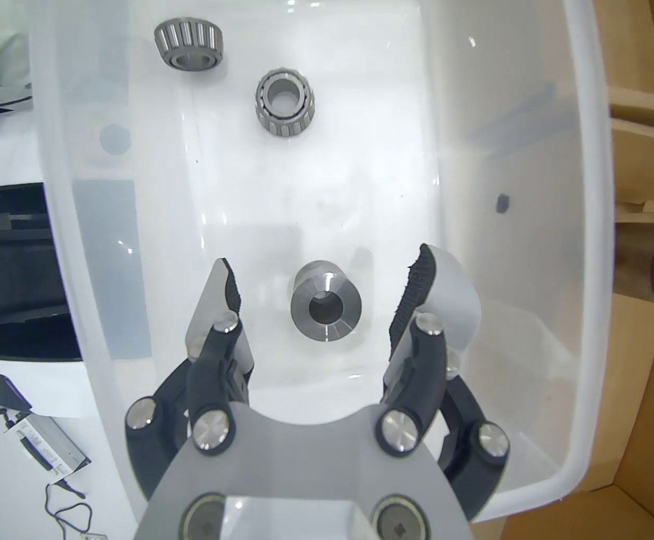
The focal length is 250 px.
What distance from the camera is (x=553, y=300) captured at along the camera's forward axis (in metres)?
0.109

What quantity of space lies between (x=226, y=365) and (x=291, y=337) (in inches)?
4.40

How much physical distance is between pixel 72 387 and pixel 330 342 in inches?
21.30

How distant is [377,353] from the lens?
7.66 inches

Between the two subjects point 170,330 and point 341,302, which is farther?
point 170,330

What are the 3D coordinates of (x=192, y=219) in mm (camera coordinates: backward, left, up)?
(-166, 93, 35)

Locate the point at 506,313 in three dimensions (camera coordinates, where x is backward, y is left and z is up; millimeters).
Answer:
(-139, -98, -24)

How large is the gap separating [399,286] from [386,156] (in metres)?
0.093

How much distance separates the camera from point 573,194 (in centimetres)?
9.2

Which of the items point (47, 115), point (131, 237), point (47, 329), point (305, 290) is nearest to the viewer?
point (47, 115)

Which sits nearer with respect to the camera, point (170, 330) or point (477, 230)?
point (477, 230)

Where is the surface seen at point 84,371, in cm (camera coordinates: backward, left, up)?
(-41.0, 42.9, -18.2)

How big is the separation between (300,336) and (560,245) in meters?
0.156

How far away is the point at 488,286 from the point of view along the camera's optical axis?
0.489ft

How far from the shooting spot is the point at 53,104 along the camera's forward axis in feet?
0.222

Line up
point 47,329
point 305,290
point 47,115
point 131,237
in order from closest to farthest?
point 47,115 < point 305,290 < point 131,237 < point 47,329

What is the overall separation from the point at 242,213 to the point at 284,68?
0.094 metres

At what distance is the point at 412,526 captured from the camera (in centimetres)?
4.6

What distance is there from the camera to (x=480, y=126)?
132 mm

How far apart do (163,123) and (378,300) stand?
191mm

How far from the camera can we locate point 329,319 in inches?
5.31

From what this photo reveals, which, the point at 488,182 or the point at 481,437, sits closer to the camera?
the point at 481,437

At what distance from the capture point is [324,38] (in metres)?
0.152
